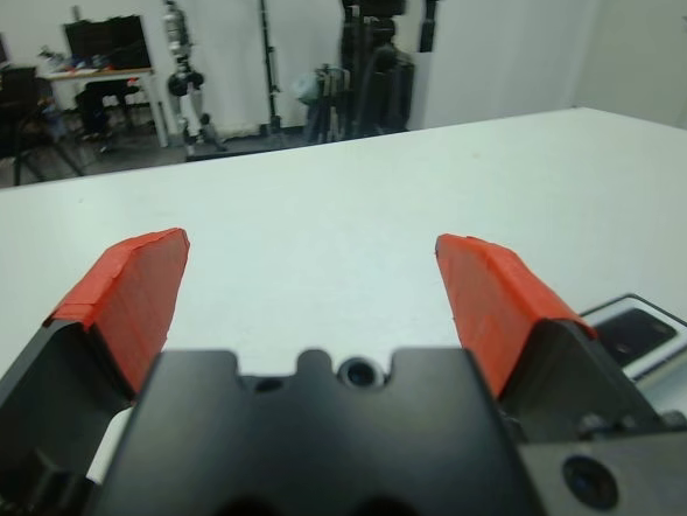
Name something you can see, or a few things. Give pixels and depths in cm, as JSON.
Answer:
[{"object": "box", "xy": [642, 335], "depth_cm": 22.2}]

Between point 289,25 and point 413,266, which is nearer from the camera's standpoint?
point 413,266

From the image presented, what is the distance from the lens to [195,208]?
0.442 meters

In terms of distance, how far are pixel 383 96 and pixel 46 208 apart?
2.226 metres

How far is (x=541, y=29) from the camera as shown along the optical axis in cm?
257.0

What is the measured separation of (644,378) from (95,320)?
0.254 metres

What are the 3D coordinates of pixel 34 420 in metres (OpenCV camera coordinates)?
(-0.056, 0.029, 0.057)

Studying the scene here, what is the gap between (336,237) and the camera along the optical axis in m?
0.375

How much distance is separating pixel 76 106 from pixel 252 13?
1946mm

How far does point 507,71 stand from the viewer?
2.697 metres

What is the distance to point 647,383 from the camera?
0.667 ft

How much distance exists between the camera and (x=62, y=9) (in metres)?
3.070

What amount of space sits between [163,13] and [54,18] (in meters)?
1.141

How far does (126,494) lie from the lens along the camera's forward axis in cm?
4.0

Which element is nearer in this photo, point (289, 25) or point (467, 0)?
point (467, 0)

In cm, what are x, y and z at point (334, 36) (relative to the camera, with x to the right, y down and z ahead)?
(-8.8, -195.5, 319.1)

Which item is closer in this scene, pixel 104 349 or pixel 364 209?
pixel 104 349

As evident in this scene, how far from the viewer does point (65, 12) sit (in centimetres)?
309.1
